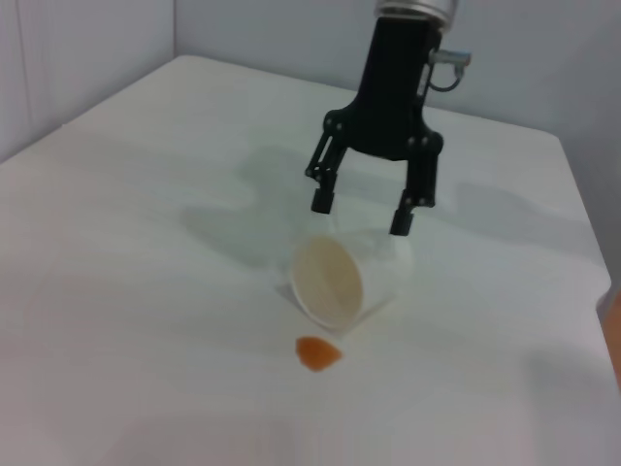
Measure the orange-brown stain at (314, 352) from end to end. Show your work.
True size ≈ 3.2 cm
Edges: (296, 340), (332, 364)
Size in the image = sqrt((332 - 296)^2 + (364 - 340)^2) = 43 px
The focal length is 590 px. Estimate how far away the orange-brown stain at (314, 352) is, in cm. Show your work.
Distance from the camera = focal length * true size / size in the image = 590 * 3.2 / 43 = 43.9 cm
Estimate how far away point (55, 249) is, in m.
0.474
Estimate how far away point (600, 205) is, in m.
0.923
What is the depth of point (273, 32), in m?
0.908
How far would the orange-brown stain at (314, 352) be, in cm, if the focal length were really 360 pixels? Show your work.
Distance from the camera = focal length * true size / size in the image = 360 * 3.2 / 43 = 26.8 cm
